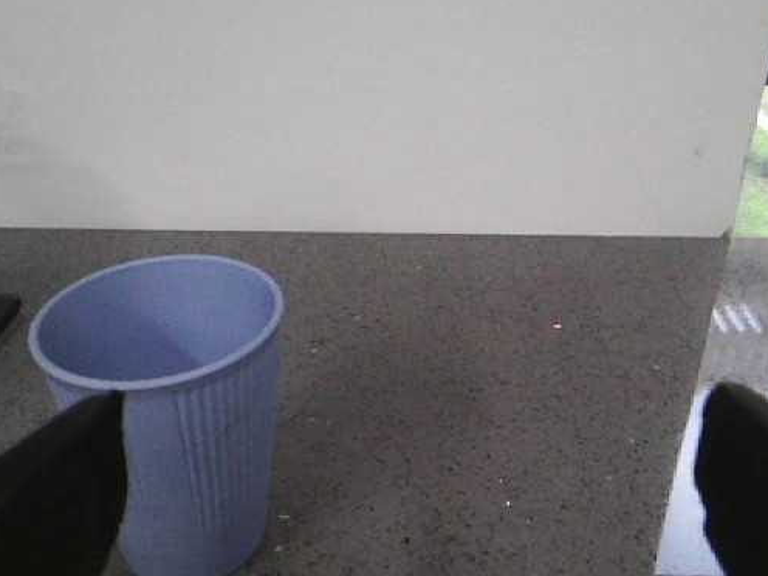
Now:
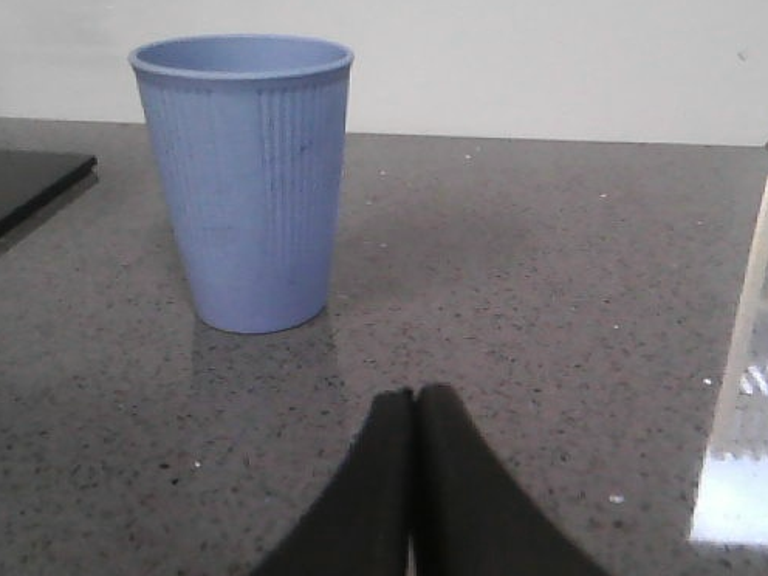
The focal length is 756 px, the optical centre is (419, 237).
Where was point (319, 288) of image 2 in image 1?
[257, 530]
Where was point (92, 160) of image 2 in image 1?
[16, 302]
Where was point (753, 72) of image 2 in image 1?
[709, 169]
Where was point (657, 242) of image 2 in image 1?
[613, 400]
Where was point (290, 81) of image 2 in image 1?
[210, 377]
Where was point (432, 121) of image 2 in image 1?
[383, 218]
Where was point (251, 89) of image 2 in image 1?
[166, 393]
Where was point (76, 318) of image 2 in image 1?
out of view
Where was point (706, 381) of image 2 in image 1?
out of view
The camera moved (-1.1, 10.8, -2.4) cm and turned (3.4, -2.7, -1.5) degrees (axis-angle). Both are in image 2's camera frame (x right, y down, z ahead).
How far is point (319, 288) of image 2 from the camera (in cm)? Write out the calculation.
Same point in image 1: (257, 530)
Lens distortion: small
Corrected for the turn = (257, 530) rotated by (-3.4, 2.7, 1.5) degrees = (282, 576)
Shift in y = 576 - 288 = 288 px
Pixels from centre = 576 - 237 = 339 px
Depth = (focal length · move down - pixels from centre · move ahead) / shift = (756 · 10.8 - 339 · (-2.4)) / 288 = (8164.8 - (-813.6)) / 288 = 8978.4 / 288 = 31.2 cm
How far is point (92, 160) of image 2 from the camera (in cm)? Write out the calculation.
Same point in image 1: (16, 302)
Lens distortion: small
Corrected for the turn = (16, 302) rotated by (-3.4, 2.7, 1.5) degrees = (56, 335)
Shift in y = 335 - 160 = 175 px
Pixels from centre = 335 - 237 = 98 px
Depth = (focal length · move down - pixels from centre · move ahead) / shift = (756 · 10.8 - 98 · (-2.4)) / 175 = (8164.8 - (-235.2)) / 175 = 8400 / 175 = 48.0 cm
